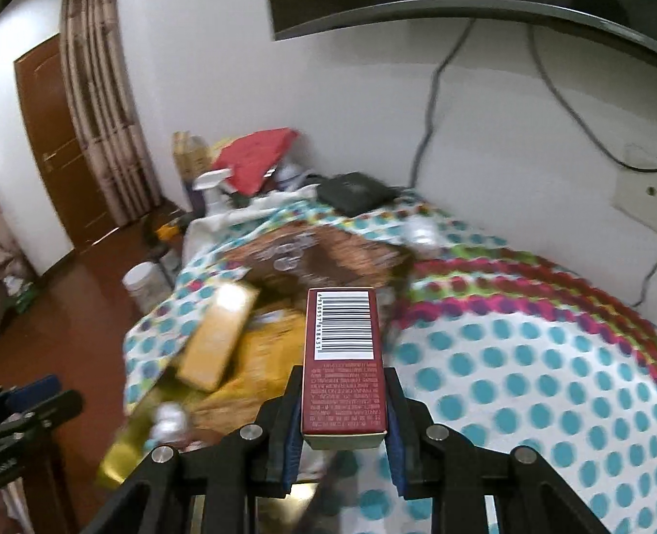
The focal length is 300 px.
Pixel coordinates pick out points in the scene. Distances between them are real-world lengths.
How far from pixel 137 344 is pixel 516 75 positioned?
0.623 m

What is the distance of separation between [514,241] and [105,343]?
65.60 inches

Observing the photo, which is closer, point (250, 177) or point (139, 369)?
point (139, 369)

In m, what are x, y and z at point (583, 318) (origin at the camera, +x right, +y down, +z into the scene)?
(0.318, 0.053, 0.269)

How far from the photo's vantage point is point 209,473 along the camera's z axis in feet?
0.187

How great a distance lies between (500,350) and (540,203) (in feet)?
0.766

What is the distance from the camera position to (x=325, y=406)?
0.085 m

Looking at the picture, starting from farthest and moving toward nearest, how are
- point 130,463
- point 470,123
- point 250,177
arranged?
point 250,177, point 470,123, point 130,463

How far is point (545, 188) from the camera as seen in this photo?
0.326 meters

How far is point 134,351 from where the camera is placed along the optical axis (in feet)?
1.105

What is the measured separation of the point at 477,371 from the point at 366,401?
218 millimetres

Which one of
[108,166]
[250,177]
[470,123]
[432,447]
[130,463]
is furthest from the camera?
[108,166]

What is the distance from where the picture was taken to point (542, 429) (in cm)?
18.5

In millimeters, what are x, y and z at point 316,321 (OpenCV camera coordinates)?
(-5, 20, 109)

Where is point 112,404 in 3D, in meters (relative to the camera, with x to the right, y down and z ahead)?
(-0.898, 0.524, 0.890)

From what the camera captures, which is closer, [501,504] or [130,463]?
[501,504]

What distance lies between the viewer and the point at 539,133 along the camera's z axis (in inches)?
11.59

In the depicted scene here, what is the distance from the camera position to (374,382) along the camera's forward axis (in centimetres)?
9.0

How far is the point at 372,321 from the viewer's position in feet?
0.356

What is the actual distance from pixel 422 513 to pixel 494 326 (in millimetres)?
210

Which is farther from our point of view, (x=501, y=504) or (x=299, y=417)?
(x=299, y=417)

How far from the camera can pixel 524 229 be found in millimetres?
383
